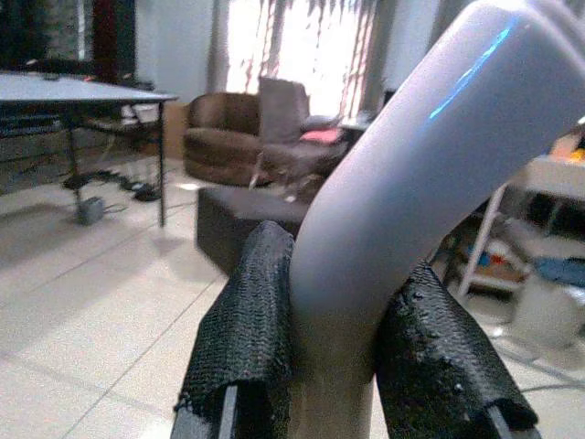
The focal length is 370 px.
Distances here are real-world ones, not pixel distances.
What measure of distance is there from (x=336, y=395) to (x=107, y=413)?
3.235 feet

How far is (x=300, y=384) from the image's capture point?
77mm

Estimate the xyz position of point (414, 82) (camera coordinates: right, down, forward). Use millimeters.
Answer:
(21, -23, 64)

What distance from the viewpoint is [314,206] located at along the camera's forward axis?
71mm

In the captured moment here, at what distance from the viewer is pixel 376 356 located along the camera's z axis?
0.238 feet

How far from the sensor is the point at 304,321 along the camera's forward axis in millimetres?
70

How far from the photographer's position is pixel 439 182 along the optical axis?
60mm

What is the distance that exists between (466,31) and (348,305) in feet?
0.166

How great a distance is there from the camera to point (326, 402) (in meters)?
0.077

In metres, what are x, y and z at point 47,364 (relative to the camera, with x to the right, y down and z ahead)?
(-0.628, 0.379, 0.947)

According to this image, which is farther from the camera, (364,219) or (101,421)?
(101,421)

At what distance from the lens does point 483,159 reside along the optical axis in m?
0.061

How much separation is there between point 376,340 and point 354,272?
0.055 feet

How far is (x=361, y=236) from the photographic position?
0.063 meters

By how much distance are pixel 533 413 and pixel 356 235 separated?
0.126 feet

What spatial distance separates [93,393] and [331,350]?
3.403 ft

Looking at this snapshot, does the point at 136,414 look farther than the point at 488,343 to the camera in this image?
Yes

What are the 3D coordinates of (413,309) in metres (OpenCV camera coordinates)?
(0.021, 0.016, 0.064)

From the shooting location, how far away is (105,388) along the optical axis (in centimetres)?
90.9
